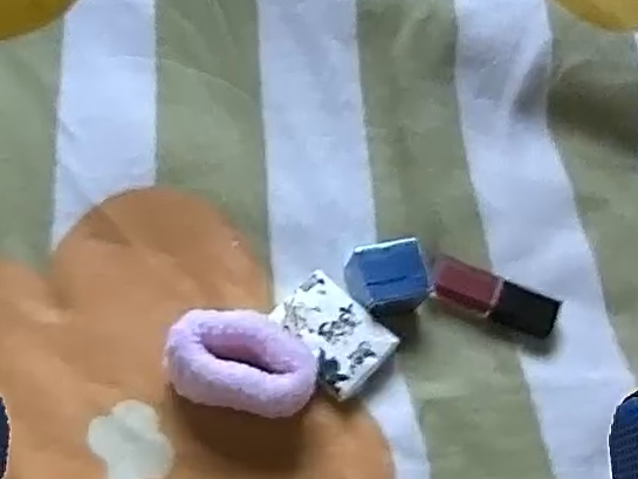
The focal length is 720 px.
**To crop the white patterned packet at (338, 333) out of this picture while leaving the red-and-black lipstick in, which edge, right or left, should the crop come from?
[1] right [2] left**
[2] left

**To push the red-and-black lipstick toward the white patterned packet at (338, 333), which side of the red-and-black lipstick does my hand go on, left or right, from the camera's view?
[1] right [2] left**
[1] right

